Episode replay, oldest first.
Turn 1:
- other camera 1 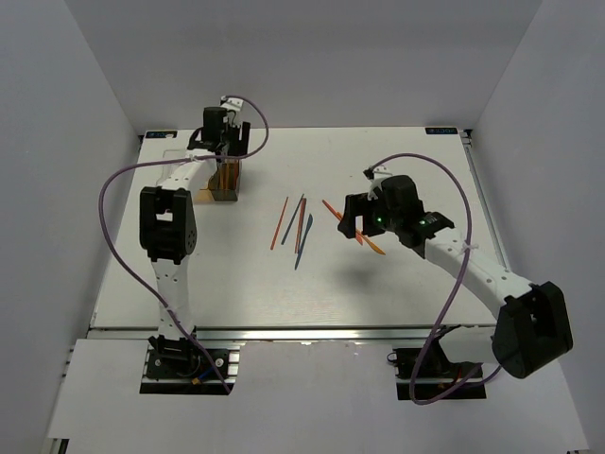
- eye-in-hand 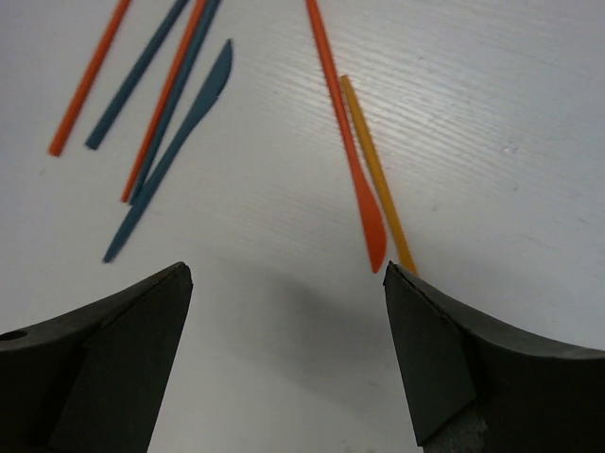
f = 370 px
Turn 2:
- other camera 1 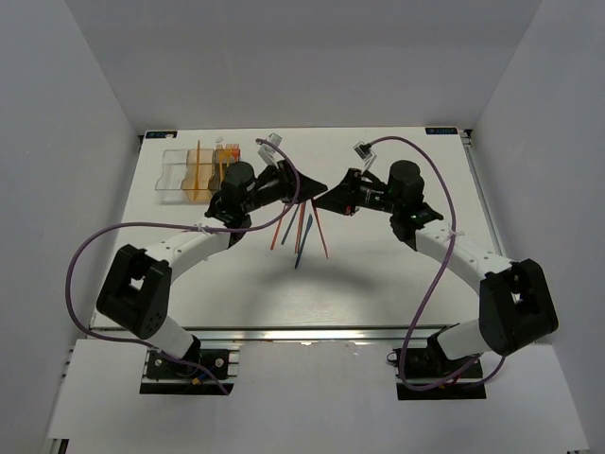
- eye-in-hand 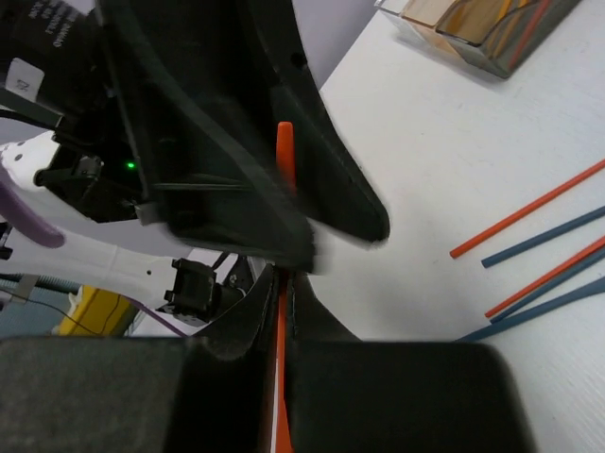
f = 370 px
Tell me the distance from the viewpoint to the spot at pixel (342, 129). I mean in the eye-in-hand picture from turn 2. about 59.9 centimeters
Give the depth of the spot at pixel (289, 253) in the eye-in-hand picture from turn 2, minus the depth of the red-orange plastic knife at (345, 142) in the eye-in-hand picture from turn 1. -12.2 centimeters
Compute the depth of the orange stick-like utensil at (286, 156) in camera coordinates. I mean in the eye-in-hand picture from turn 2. about 12.2 centimeters
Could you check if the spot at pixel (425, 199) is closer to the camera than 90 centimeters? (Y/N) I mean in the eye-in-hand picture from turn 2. Y
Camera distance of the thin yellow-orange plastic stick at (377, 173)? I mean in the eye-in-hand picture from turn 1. about 23.5 centimeters
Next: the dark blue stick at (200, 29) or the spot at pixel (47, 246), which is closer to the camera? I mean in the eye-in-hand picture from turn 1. the dark blue stick at (200, 29)
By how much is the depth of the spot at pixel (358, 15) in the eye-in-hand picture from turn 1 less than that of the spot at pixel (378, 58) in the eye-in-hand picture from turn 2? 36.8 centimeters
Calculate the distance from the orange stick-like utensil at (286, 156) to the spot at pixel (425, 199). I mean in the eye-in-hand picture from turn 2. about 33.3 centimeters
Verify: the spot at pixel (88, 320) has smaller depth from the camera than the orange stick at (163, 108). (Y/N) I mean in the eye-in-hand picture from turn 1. Y
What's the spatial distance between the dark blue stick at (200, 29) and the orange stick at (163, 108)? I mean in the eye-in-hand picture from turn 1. about 5.9 centimeters
